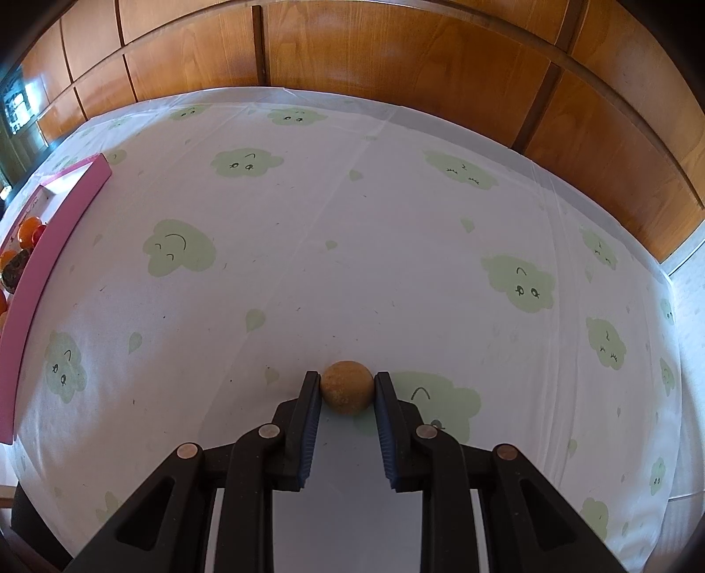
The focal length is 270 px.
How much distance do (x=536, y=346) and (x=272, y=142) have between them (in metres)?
0.265

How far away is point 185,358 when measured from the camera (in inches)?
4.77

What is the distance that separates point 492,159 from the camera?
0.226 m

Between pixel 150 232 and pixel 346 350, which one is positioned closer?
pixel 346 350

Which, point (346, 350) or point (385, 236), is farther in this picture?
point (385, 236)

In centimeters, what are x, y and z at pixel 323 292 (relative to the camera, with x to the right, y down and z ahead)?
(-1.3, -0.8, 14.4)

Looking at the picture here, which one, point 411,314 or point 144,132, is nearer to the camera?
point 411,314

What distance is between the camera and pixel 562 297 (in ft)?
0.516

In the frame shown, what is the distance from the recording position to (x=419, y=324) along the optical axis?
5.52 inches

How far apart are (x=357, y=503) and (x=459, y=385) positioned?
3.02 inches

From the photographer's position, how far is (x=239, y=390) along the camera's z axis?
11.7cm

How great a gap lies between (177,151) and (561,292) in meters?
0.367

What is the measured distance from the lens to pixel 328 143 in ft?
0.681

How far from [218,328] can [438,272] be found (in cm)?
12.9

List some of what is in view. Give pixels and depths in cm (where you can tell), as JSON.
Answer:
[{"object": "dark fruit", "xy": [13, 271]}, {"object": "small tan round fruit", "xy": [346, 392], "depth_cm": 10.9}]

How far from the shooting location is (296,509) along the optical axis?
3.73 inches

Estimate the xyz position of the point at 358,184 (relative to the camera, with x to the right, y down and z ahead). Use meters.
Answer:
(0.009, -0.090, 0.184)

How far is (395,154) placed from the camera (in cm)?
20.7
